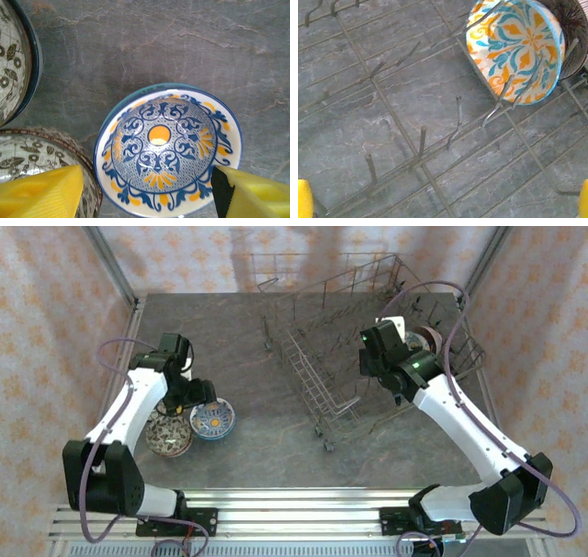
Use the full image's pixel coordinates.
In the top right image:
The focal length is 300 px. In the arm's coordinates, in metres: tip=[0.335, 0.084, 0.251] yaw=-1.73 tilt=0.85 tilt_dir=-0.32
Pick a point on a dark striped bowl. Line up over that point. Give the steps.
Dark striped bowl: pixel (576, 15)
Where the gripper would land: (404, 198)
Offset right in the picture ≈ 0.146 m
Offset up in the picture ≈ 0.160 m
Picture right, in the arm's axes = (cos(yaw), sin(yaw)) = (cos(-1.73), sin(-1.73)) = (-0.159, -0.987)
Picture up, in the arm's axes = (-sin(yaw), cos(yaw)) = (0.987, -0.159)
Move = offset right × picture right + offset up × picture up = 0.146 × (-0.159, -0.987) + 0.160 × (0.987, -0.159) = (0.135, -0.170) m
Target = tip + move = (0.335, 0.084) + (0.135, -0.170) = (0.470, -0.086) m
Length of the move = √(0.135² + (-0.170)²) = 0.217 m
Lined up before the move (within 0.02 m)? 0.217 ≥ 0.02, so no
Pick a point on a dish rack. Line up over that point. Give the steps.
Dish rack: pixel (351, 53)
Where the gripper would land: (404, 198)
Offset right in the picture ≈ -0.070 m
Offset up in the picture ≈ 0.160 m
Picture right, in the arm's axes = (cos(yaw), sin(yaw)) = (cos(-1.73), sin(-1.73)) = (-0.159, -0.987)
Picture up, in the arm's axes = (-sin(yaw), cos(yaw)) = (0.987, -0.159)
Move = offset right × picture right + offset up × picture up = -0.070 × (-0.159, -0.987) + 0.160 × (0.987, -0.159) = (0.169, 0.044) m
Target = tip + move = (0.335, 0.084) + (0.169, 0.044) = (0.504, 0.128) m
Length of the move = √(0.169² + 0.044²) = 0.175 m
Lined up before the move (within 0.02 m)? 0.175 ≥ 0.02, so no
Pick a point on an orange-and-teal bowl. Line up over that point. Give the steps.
Orange-and-teal bowl: pixel (514, 47)
Where the gripper would land: (404, 198)
Offset right in the picture ≈ 0.119 m
Offset up in the picture ≈ 0.166 m
Picture right, in the arm's axes = (cos(yaw), sin(yaw)) = (cos(-1.73), sin(-1.73)) = (-0.159, -0.987)
Picture up, in the arm's axes = (-sin(yaw), cos(yaw)) = (0.987, -0.159)
Move = offset right × picture right + offset up × picture up = 0.119 × (-0.159, -0.987) + 0.166 × (0.987, -0.159) = (0.145, -0.144) m
Target = tip + move = (0.335, 0.084) + (0.145, -0.144) = (0.480, -0.060) m
Length of the move = √(0.145² + (-0.144)²) = 0.204 m
Lined up before the move (within 0.02 m)? 0.204 ≥ 0.02, so no
